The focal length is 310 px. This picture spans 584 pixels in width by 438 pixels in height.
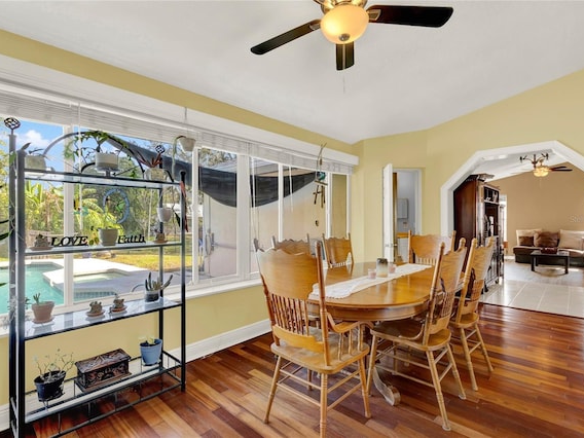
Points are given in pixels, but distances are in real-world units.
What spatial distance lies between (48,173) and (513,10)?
3.49 m

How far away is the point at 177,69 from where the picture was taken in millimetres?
2489

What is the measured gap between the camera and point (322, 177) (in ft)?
14.5

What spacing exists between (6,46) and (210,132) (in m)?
1.49

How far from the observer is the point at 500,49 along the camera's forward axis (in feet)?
10.0

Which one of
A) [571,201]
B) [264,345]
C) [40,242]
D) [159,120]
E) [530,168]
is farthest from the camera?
[571,201]

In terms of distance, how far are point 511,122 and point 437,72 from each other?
5.14 ft

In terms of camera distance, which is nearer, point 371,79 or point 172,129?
point 172,129

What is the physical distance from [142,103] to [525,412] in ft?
11.3

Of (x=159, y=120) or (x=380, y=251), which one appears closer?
(x=159, y=120)

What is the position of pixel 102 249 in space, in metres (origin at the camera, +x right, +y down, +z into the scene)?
(-1.23, 0.20, 1.97)

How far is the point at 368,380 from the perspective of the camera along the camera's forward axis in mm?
2150

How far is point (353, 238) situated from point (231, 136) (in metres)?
2.70

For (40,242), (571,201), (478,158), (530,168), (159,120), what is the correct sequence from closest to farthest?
(40,242), (159,120), (478,158), (530,168), (571,201)

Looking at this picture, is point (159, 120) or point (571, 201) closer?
point (159, 120)

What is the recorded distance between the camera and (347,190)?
16.3ft

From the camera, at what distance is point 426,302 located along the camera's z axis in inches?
77.9

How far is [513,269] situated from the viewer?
25.8 ft

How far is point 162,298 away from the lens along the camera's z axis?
7.87 ft

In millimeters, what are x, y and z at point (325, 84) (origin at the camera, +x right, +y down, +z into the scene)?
(331, -1355, 3179)

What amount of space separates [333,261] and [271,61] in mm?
2008

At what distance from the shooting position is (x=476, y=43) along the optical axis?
289cm

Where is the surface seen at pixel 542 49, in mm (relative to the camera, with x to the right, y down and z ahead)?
(2421, -1642, 3158)
